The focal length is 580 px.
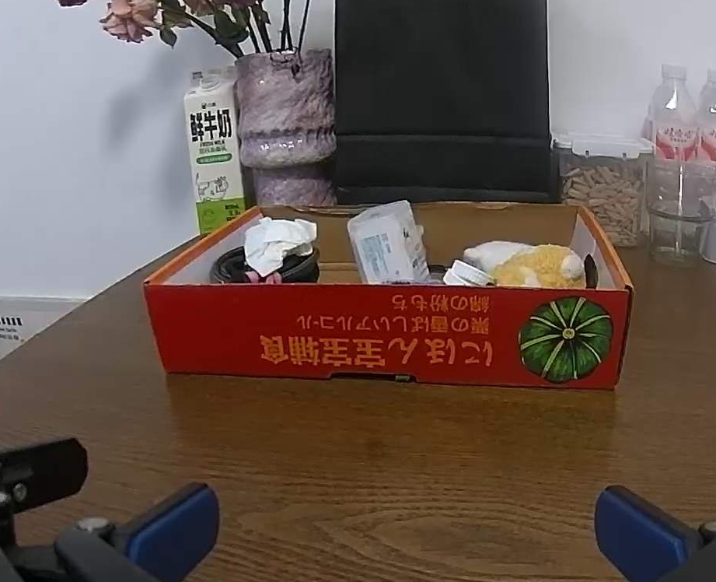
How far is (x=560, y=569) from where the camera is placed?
0.218 meters

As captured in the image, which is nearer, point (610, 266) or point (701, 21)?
point (610, 266)

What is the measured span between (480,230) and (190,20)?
454 millimetres

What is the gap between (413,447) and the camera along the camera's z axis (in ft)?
1.027

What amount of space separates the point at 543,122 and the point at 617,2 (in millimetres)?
222

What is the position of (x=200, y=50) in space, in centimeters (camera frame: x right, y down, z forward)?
(-24.9, -37.7, 82.5)

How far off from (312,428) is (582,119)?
1.846ft

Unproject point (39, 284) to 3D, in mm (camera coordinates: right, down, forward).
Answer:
(-693, -30, 1122)

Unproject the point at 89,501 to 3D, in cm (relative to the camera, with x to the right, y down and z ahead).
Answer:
(-15.4, 11.3, 28.5)

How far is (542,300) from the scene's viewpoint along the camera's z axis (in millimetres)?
332

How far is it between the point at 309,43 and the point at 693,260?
0.577 m

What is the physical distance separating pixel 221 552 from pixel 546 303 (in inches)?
8.98

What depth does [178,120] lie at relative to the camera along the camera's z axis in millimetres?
879

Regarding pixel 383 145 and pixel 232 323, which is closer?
pixel 232 323

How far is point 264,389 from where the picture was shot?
38.8 centimetres

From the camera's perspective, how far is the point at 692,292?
0.494 meters

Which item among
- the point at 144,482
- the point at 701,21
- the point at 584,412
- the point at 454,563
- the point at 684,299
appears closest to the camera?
the point at 454,563

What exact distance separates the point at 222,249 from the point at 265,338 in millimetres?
148

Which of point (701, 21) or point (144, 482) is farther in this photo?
point (701, 21)

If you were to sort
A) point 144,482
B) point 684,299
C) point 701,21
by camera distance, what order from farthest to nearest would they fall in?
point 701,21 → point 684,299 → point 144,482

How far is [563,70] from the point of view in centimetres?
67.6

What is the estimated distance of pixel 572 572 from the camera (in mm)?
215

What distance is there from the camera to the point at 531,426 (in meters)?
0.320
